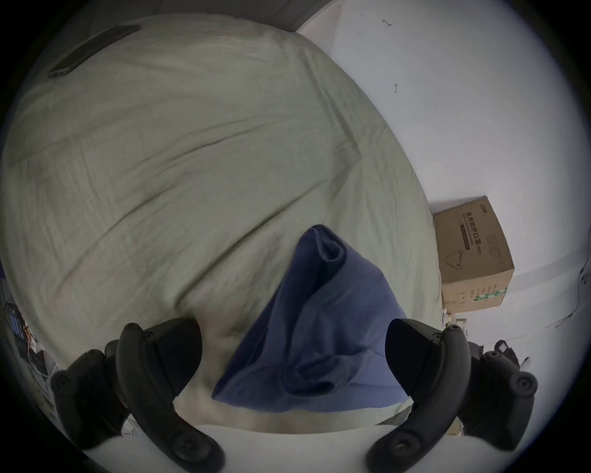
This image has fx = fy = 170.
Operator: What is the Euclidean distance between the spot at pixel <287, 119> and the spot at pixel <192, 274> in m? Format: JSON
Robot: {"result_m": 0.185}
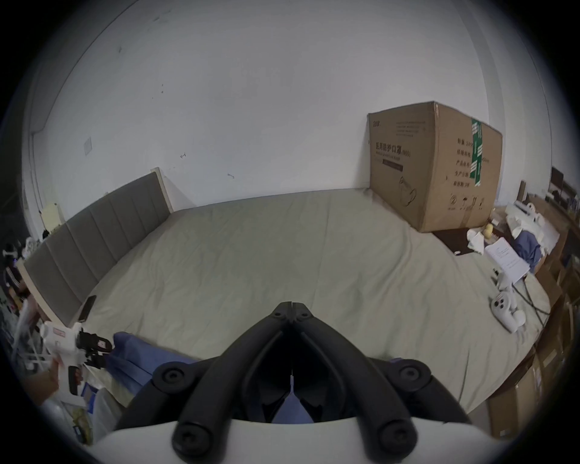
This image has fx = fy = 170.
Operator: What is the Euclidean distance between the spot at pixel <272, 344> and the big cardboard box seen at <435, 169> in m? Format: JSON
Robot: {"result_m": 0.674}
